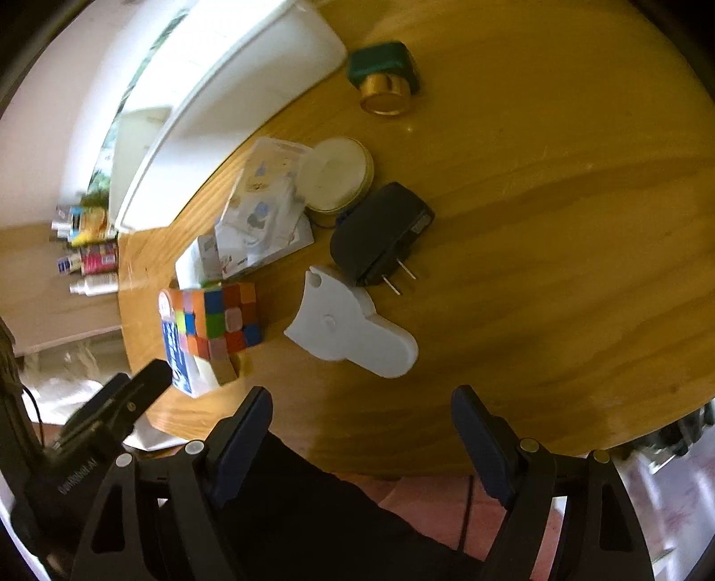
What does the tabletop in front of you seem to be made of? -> Wood
Work out how far the spot at [205, 410] is from the camera's viewpoint. (Unit: mm) Return JSON. -> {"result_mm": 315}
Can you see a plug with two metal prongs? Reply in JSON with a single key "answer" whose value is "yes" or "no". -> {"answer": "yes"}
Identify the one closer to the camera: the black adapter at [380, 233] or the spot at [353, 335]. Return JSON. -> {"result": "black adapter"}
What's the z-distance of the cream round lid at [338, 174] from the camera? (Unit: mm) Return JSON. -> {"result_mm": 157}
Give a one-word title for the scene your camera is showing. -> Clutter
